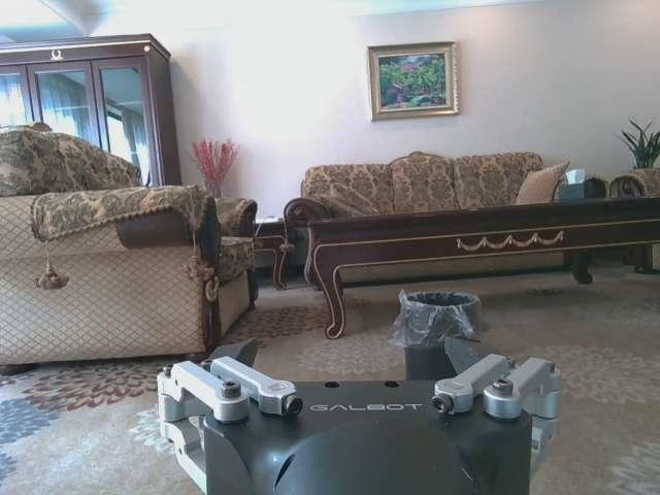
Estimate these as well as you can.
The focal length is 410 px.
Distance of the surface at (191, 127) relative to the surface at (624, 265), in m? Just the number. 3.68
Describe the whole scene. A living room has ornate patterned sofas, a long dark wood coffee table and a lined waste bin on a floral carpet. A framed painting hangs on the pale wall, with a glass-fronted cabinet to the left and plants on both sides. Part of a robot gripper is visible at the bottom.
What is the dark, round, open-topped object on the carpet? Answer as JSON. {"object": "waste bin"}
Of the surface at (620, 121) and the table at (464, 236), which lies nearer to the camera? table at (464, 236)
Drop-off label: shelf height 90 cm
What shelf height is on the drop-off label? 90 cm
In this photo, does the surface at (508, 262) lie less than 4.8 m from the point the shot was taken from? (yes/no) Yes
How far away does the bin at (437, 321) sit from the point where this was shot, in m? Just the number. 1.08
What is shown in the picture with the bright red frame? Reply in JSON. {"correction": "The frame is gold, not bright red", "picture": "green foliage with some reddish areas"}
